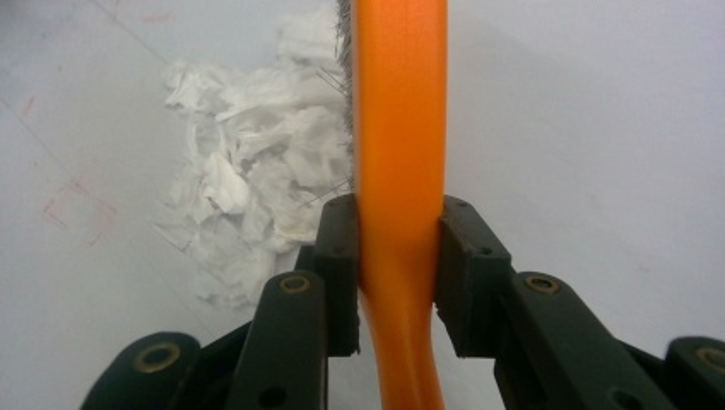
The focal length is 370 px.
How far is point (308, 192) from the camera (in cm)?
20.7
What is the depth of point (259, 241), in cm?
20.1
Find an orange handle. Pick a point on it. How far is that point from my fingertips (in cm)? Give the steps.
Where the fingertips would meet: at (391, 226), depth ≈ 11.2 cm
Orange handle: at (399, 26), depth ≈ 8.5 cm
Ahead = object depth - fingertip depth = 8.5 - 11.2 = -2.7 cm
Right of the fingertips ≈ 0.0 cm
Down from the fingertips ≈ -4.7 cm
Straight-line distance = √(ahead² + right² + down²) = √((-2.7)² + 0.0² + (-4.7)²) = 5.4 cm
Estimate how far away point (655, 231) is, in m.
0.18
